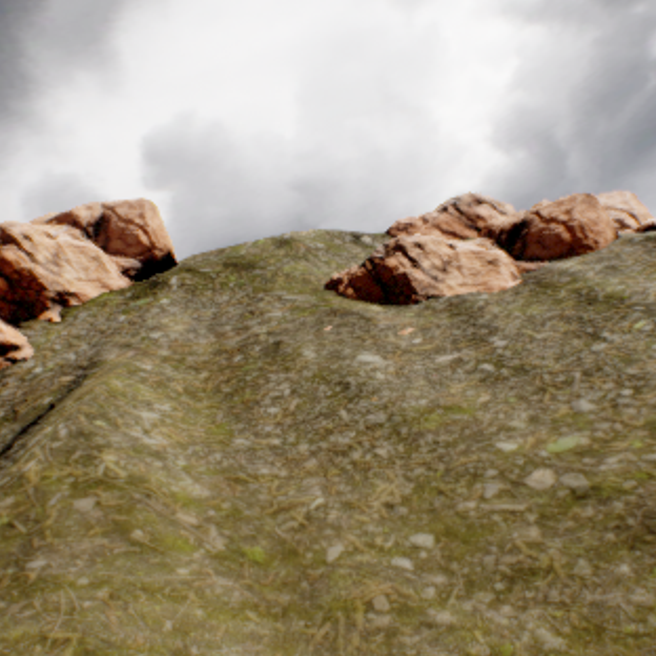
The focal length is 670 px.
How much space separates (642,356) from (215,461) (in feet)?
74.3

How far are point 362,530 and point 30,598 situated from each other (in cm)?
1228

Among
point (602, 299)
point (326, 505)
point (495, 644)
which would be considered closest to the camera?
point (495, 644)

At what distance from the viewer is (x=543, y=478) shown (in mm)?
27377

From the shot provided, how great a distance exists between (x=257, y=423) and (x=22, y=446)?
12387mm

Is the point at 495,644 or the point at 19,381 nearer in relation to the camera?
the point at 495,644

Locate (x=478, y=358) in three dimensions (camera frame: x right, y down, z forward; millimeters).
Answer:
(9359, 1961, 41324)

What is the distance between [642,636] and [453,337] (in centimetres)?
2811

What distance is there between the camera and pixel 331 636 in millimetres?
21680

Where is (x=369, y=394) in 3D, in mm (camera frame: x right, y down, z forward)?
(2411, 3881, 38606)

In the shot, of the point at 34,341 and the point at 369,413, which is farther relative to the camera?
the point at 34,341

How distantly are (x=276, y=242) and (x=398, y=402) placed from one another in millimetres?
45187

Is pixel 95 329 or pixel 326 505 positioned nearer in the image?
pixel 326 505

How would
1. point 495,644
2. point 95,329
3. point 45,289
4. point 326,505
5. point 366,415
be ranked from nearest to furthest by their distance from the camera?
1. point 495,644
2. point 326,505
3. point 366,415
4. point 95,329
5. point 45,289

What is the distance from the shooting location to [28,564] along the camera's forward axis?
2526cm

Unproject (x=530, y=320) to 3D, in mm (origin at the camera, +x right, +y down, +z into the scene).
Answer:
(13473, -408, 44057)

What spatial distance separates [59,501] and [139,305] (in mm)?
39235

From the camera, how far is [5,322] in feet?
217

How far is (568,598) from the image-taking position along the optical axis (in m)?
21.0

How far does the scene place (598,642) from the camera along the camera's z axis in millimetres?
19041

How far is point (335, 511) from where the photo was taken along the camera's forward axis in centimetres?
2893

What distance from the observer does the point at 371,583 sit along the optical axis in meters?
24.0

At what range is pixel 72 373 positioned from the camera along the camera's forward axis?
5310 cm
